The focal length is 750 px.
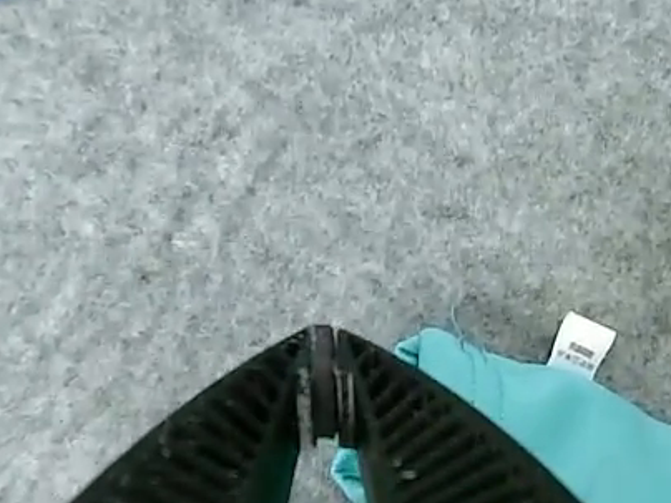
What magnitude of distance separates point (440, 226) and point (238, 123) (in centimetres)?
5.4

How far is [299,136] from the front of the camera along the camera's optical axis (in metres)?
0.178

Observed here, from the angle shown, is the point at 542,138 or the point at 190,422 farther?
the point at 542,138

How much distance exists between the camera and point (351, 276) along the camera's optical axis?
17.9 centimetres

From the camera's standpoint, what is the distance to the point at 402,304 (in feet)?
0.592

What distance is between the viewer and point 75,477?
0.174 meters

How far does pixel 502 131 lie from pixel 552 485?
0.360ft

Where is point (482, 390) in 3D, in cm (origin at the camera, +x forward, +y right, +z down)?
(15.9, 3.1, 2.9)

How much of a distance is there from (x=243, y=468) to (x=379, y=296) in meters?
0.087

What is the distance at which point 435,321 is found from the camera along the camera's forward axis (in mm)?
181

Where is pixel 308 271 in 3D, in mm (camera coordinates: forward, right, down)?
(178, -6, 5)

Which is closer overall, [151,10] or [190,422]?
[190,422]

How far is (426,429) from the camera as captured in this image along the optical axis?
103 mm

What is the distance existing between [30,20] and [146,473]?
12.0 cm

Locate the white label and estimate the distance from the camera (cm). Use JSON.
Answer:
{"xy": [580, 342], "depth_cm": 18.4}

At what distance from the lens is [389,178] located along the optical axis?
180mm

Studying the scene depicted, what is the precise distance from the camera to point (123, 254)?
174mm
